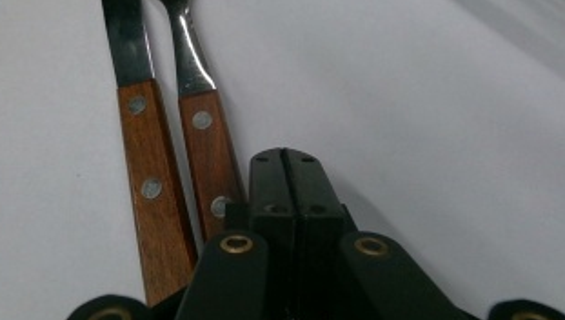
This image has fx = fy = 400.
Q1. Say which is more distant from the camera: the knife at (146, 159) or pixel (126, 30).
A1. Pixel (126, 30) lies farther out.

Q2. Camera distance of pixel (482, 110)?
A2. It's about 126 mm away.

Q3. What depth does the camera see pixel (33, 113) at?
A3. I'd say 123 mm.

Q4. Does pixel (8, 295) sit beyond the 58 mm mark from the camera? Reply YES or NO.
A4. YES

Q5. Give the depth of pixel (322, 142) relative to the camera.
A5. Close to 122 mm.

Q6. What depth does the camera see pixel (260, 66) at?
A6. Roughly 130 mm.

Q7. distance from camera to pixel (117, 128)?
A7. 122 mm or so.

